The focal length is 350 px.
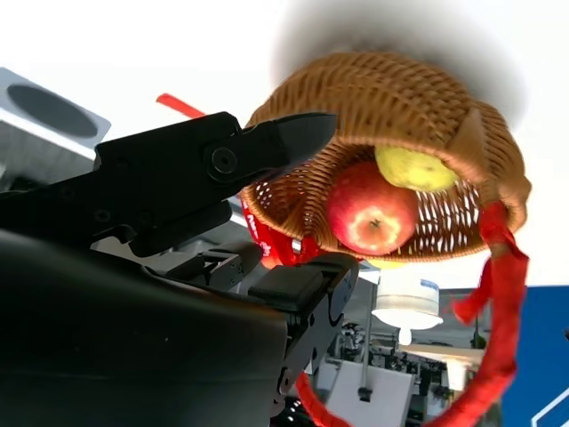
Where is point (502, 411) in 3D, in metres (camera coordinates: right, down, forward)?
(0.591, 0.535, 0.949)

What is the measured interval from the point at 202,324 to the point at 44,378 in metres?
0.034

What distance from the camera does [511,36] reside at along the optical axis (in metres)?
0.207

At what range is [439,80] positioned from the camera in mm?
184

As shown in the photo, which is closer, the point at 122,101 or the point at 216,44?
the point at 216,44

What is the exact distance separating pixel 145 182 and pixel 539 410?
116.9 cm

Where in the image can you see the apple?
(370,219)

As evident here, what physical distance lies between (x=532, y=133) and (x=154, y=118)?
338 mm

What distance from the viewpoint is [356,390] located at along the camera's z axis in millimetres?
1549

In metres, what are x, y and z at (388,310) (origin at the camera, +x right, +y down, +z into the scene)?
(0.135, 0.126, 0.467)

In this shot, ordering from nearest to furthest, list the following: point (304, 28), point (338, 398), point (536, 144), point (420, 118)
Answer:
point (420, 118)
point (304, 28)
point (536, 144)
point (338, 398)

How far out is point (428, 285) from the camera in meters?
0.476

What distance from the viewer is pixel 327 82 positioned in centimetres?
18.8

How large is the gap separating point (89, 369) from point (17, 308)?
0.064 ft

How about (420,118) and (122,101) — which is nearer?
(420,118)

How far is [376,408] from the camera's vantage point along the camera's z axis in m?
1.449

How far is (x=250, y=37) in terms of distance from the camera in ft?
0.786

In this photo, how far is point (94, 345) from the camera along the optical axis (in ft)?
0.247
